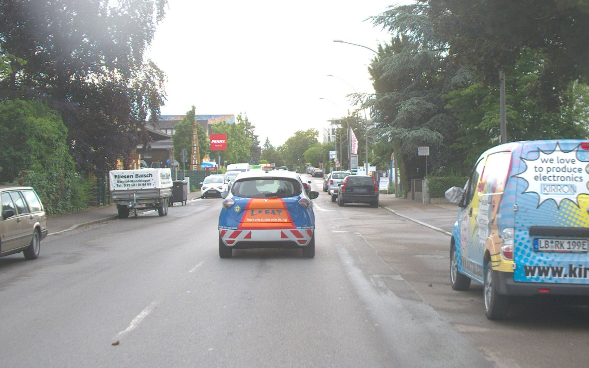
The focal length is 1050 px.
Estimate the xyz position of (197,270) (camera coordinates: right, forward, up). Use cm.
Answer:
(-144, 1592, -136)

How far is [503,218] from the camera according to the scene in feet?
34.6

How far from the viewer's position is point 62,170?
3732 centimetres

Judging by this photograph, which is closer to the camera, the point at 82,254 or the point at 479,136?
the point at 82,254

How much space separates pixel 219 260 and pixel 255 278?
2922mm

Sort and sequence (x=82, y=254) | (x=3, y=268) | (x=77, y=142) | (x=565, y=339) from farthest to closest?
(x=77, y=142)
(x=82, y=254)
(x=3, y=268)
(x=565, y=339)

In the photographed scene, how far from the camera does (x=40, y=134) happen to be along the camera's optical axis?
118 ft

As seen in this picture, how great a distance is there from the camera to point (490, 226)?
11.4 meters

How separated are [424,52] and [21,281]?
114 feet

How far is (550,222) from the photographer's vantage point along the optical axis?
10.1m

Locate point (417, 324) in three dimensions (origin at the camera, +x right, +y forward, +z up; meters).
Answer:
(1.23, 10.39, -1.42)

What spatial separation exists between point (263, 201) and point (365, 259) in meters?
1.98

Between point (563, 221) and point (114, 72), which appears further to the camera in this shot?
point (114, 72)

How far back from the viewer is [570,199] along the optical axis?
10.1 meters

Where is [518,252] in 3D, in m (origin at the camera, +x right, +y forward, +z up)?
(2.18, 10.13, -0.69)

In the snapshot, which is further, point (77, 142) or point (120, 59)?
point (120, 59)

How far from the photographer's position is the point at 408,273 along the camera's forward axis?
1541cm

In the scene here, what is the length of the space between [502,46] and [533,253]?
459 inches

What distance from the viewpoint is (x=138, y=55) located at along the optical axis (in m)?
44.6

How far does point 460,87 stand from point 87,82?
19977mm

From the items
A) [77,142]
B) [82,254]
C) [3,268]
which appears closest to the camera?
[3,268]

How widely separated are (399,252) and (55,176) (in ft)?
66.3

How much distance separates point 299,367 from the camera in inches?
318
